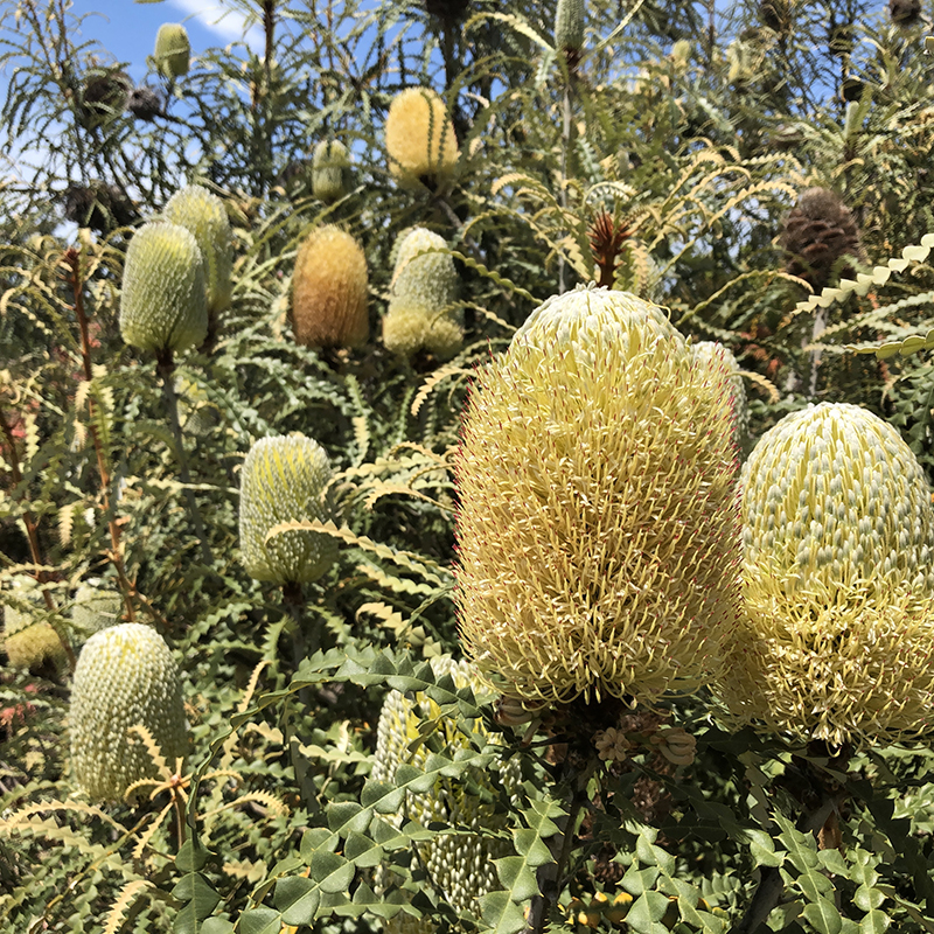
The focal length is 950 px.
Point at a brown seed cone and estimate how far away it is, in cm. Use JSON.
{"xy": [820, 237], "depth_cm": 89.5}
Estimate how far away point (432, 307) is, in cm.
101.5
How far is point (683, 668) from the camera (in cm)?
46.4
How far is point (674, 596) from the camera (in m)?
0.459
